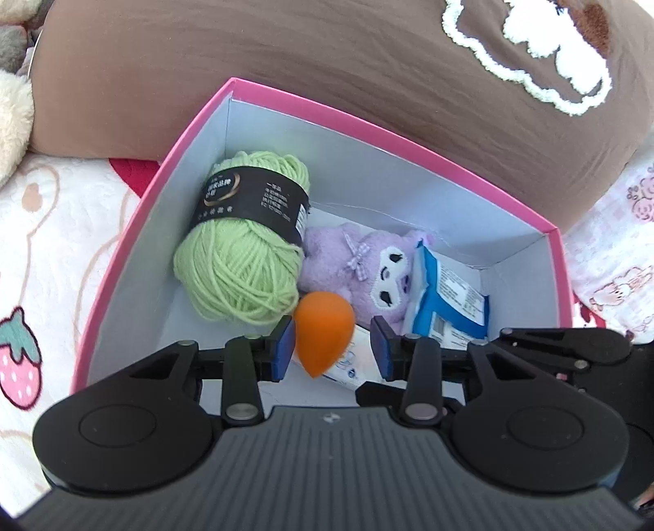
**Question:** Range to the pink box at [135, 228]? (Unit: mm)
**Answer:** 115 millimetres.

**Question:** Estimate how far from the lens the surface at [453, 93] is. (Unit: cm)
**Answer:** 17.6 centimetres.

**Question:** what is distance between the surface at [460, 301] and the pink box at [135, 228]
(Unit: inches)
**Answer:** 9.3 inches.

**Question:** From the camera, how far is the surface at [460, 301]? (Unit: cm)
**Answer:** 23.8 centimetres.

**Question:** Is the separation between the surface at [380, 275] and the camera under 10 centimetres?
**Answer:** Nope.

